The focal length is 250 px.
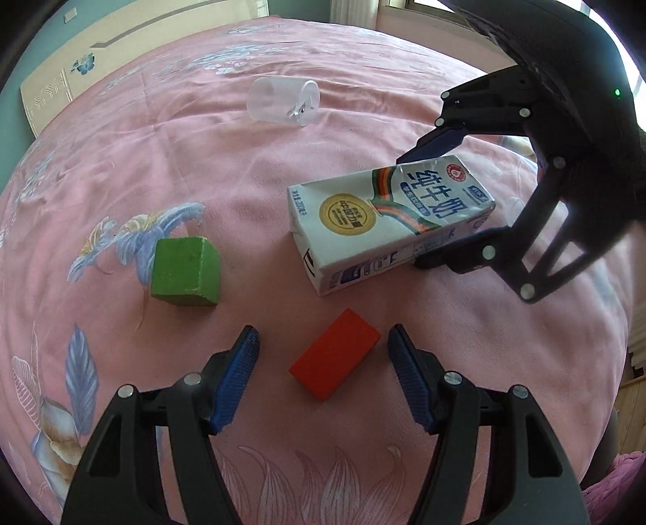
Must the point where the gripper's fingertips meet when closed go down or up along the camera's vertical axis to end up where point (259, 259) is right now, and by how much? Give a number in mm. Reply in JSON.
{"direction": "up", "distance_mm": 40}

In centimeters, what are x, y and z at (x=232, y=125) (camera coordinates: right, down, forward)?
(-9.6, -14.7, 21.1)

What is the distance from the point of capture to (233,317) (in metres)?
0.123

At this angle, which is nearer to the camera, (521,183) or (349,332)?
(349,332)

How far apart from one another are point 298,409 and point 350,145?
0.645 ft

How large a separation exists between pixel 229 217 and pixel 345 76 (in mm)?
286

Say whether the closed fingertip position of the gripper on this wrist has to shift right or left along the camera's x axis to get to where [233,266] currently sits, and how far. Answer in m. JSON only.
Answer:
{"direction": "left", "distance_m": 0.053}

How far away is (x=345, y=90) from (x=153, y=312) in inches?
12.06

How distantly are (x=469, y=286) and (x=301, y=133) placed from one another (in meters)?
0.185

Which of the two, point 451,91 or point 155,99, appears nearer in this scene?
point 451,91

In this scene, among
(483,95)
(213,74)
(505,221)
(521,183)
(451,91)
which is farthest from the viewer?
(213,74)

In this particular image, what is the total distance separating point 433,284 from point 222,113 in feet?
0.929

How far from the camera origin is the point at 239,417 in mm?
98

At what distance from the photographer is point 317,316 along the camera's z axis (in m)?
0.125

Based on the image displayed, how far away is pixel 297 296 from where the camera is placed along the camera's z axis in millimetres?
130

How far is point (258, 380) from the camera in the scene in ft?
0.356

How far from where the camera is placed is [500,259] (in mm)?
96

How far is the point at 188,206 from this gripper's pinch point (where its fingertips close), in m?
0.124

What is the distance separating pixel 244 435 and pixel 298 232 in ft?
0.340

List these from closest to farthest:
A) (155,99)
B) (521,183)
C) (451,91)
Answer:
(451,91) → (521,183) → (155,99)

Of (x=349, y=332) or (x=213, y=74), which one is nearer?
(x=349, y=332)

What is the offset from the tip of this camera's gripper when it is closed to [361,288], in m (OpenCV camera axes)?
(0.020, -0.024, 0.003)

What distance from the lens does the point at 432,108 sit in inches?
9.41

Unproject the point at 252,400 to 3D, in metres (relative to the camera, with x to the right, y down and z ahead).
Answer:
(-0.035, 0.064, 0.103)

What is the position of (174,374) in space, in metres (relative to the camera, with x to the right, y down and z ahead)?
(-0.080, 0.056, 0.104)

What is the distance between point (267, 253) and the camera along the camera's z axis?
0.459 feet

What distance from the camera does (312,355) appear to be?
0.101 m
